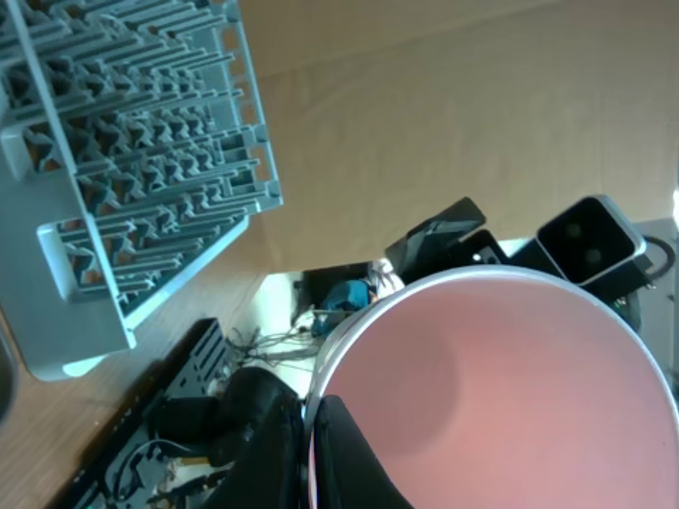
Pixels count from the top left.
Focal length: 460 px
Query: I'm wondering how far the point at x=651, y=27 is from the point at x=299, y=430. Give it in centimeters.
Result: 96
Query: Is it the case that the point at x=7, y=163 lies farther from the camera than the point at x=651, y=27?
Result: No.
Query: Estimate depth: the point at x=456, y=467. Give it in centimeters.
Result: 13
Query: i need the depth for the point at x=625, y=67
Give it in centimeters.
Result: 80
